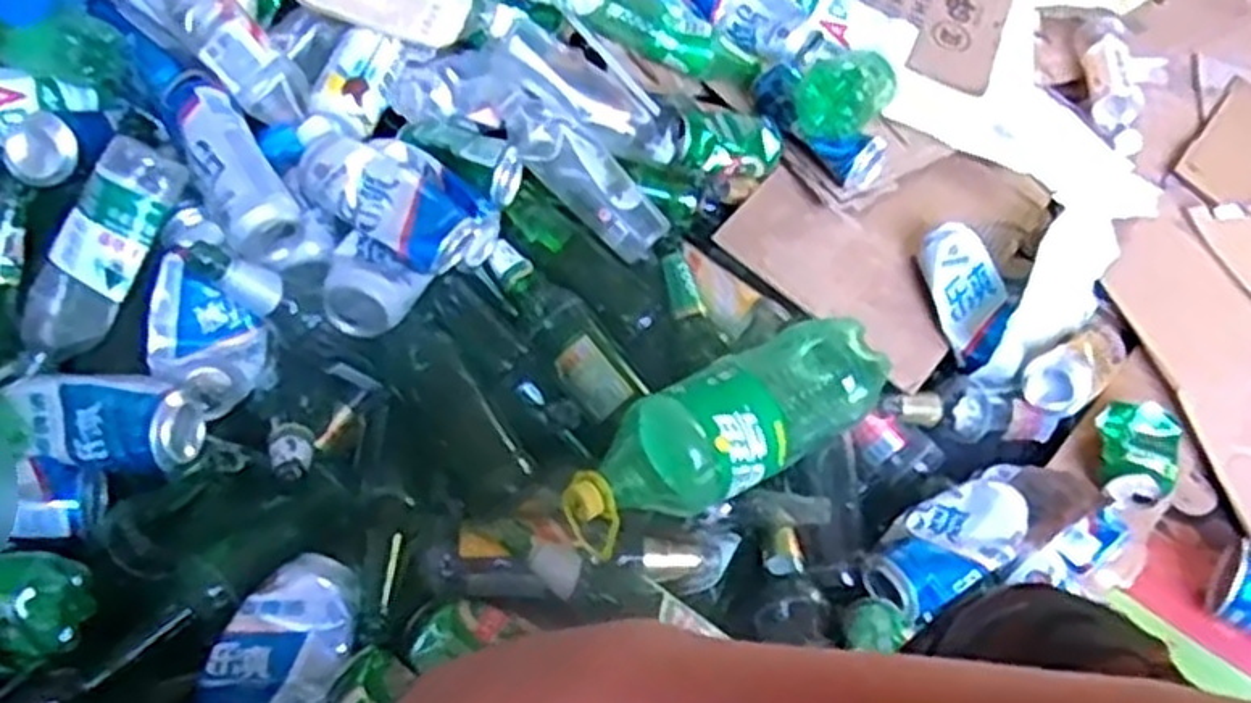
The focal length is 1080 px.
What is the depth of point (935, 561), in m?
0.954
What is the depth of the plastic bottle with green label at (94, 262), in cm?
90.3
